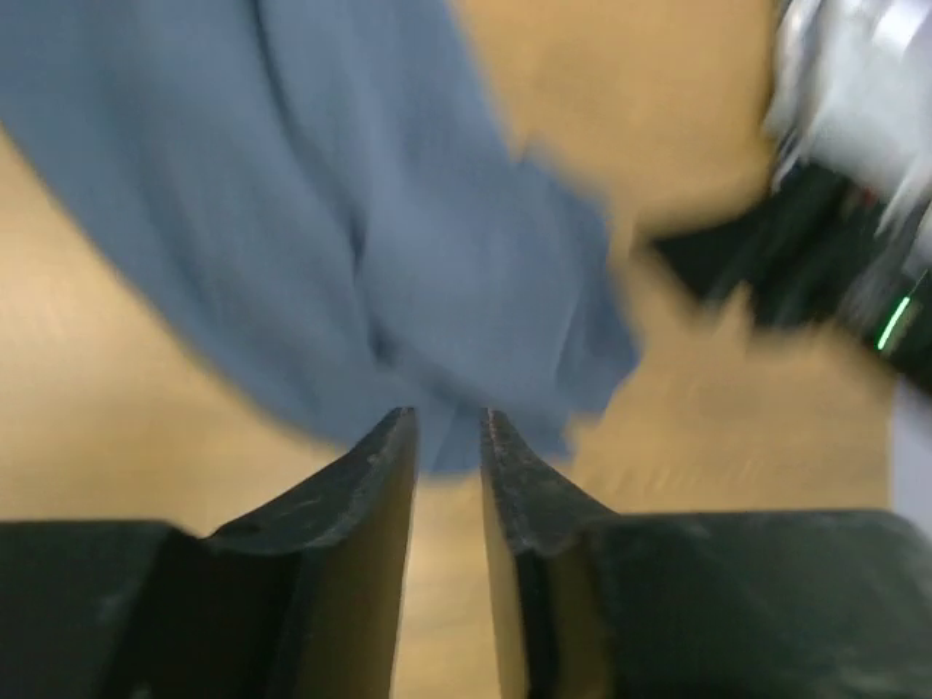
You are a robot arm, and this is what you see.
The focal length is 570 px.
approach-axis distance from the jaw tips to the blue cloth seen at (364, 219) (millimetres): 173
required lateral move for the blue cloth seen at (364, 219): left
